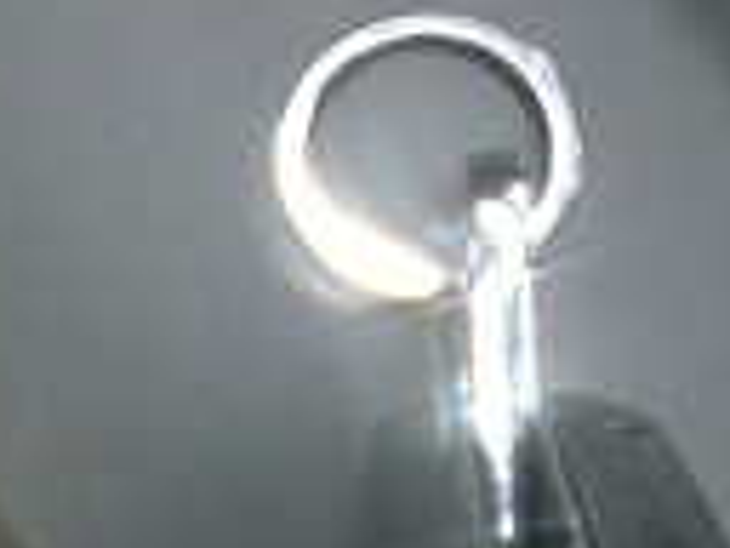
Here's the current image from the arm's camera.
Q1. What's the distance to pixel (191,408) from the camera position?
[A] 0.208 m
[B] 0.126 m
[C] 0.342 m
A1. B

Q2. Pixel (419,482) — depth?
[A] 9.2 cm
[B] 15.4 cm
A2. A

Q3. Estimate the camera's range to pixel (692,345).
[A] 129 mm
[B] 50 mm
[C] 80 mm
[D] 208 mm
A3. A

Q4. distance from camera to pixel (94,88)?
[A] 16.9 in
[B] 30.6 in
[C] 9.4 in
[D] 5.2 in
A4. D

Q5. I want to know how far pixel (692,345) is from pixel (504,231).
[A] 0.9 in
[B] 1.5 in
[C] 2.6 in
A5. A

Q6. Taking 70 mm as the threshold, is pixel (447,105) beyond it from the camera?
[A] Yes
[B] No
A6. A

